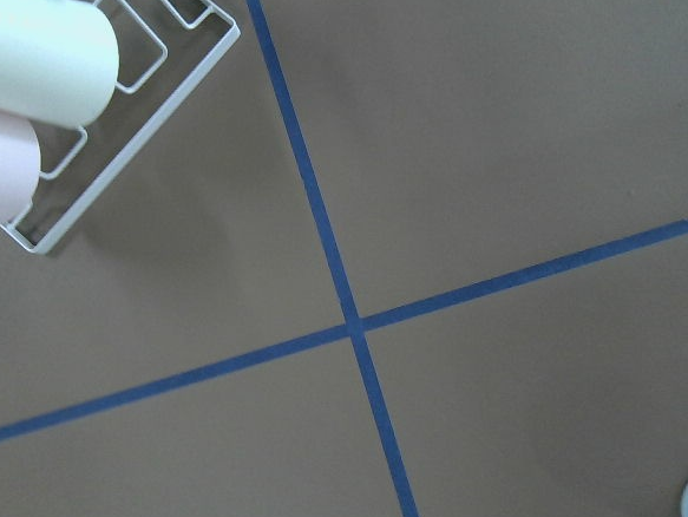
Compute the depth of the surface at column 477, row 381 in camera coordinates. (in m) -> Its depth is about 0.372 m.
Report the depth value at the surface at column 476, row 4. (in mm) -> Roughly 388 mm.
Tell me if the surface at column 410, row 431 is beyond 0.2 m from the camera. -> Yes
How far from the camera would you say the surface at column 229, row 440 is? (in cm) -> About 36.6 cm.
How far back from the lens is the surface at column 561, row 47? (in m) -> 0.387 m.
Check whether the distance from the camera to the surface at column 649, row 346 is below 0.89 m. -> Yes
